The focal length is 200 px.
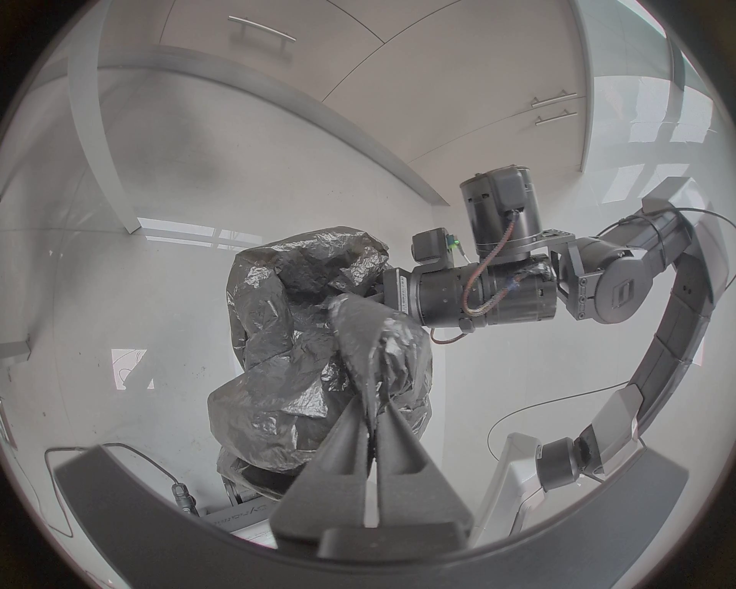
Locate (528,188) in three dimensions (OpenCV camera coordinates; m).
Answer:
(0.114, -0.076, 0.106)

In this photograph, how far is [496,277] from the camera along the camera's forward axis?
139 millimetres

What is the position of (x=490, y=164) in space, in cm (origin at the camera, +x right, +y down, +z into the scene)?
(47.7, -50.5, 60.5)

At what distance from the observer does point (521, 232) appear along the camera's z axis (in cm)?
11.5

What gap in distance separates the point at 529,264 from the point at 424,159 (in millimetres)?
699

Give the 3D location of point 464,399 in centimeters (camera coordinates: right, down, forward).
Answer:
(47.7, 51.2, 84.6)

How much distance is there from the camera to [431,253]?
186 millimetres

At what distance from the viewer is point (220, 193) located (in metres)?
0.325

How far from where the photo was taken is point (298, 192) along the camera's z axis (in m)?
0.461

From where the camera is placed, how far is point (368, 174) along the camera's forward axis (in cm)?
67.4

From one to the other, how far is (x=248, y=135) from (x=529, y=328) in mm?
1145

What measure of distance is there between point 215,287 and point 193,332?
93 millimetres

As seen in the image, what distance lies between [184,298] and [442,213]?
3.666ft

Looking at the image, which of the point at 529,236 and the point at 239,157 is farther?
the point at 239,157

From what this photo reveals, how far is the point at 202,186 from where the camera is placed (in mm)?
296

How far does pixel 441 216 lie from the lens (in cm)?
99.7

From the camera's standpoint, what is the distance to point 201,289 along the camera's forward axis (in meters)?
0.297

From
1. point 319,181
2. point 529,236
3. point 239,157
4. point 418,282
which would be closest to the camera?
point 529,236

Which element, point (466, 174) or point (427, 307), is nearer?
point (427, 307)

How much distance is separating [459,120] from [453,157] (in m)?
0.170

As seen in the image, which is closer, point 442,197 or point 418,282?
point 418,282

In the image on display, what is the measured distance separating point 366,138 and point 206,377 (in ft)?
2.678

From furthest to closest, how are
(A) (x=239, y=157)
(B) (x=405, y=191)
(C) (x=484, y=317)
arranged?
(B) (x=405, y=191)
(A) (x=239, y=157)
(C) (x=484, y=317)
